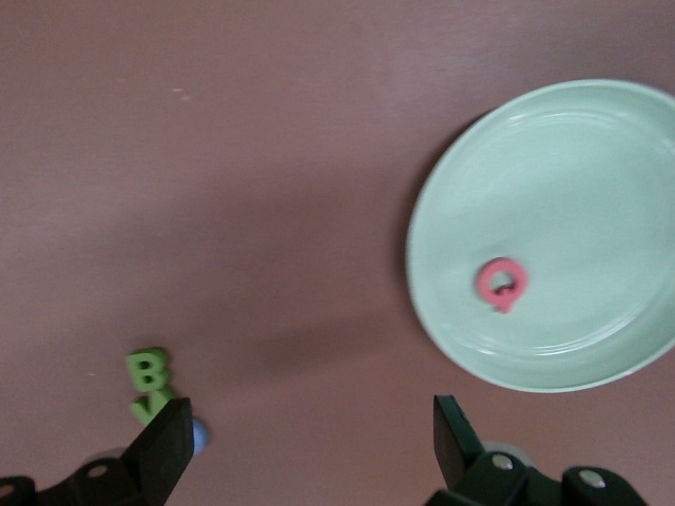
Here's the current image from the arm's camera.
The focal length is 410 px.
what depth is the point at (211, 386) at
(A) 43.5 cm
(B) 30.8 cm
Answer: B
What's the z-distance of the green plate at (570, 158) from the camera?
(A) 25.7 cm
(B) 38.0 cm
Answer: A
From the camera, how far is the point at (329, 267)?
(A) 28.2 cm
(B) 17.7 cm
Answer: A
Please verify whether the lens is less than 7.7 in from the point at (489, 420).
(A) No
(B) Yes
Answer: A
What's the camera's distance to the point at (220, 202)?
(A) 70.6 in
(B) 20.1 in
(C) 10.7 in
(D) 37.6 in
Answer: C
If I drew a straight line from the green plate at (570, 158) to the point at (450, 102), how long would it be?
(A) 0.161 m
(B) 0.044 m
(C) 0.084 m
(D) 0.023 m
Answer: C
